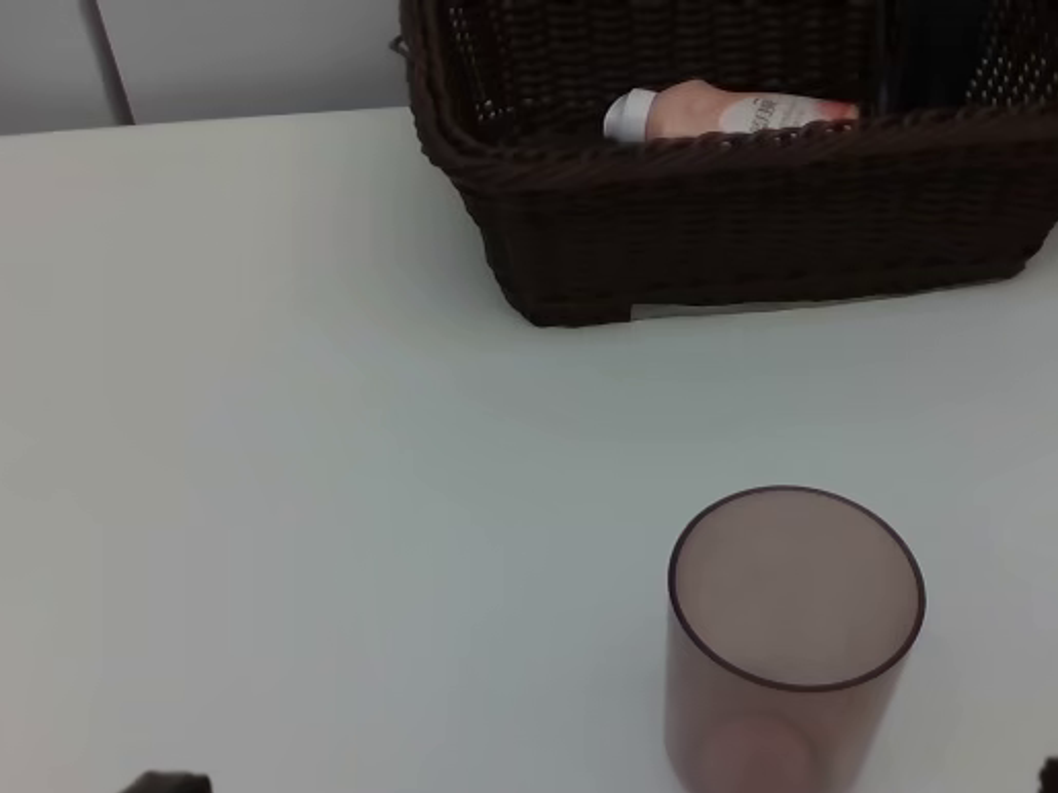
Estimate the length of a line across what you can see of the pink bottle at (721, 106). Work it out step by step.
Actual size ≈ 9.7 cm
Opposite edges: (607, 116), (816, 98)
Size in the image = √((816 − 607)² + (116 − 98)²) = 210 px
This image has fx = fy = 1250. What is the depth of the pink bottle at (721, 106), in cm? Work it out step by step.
Distance from the camera = focal length × actual size ÷ size in the image = 1250 × 9.7 ÷ 210 = 57.7 cm
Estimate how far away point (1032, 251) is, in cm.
53.5
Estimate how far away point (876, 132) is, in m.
0.46
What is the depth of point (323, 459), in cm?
49.1
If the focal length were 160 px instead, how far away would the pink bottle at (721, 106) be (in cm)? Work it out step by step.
Distance from the camera = focal length × actual size ÷ size in the image = 160 × 9.7 ÷ 210 = 7.4 cm
